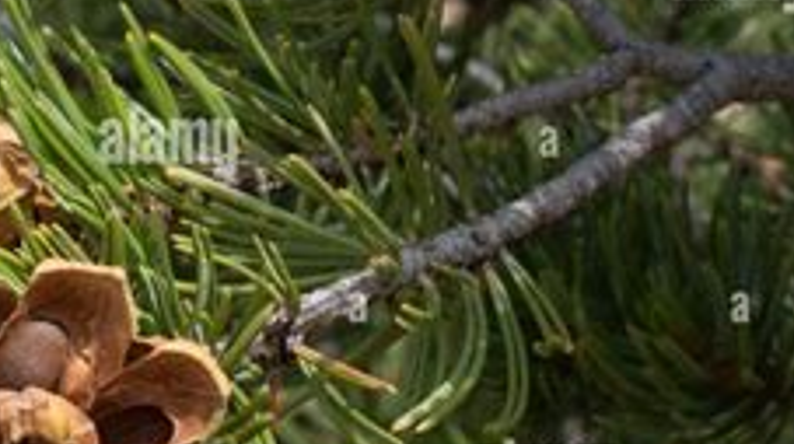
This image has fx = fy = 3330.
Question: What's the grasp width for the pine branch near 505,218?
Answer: 5 millimetres

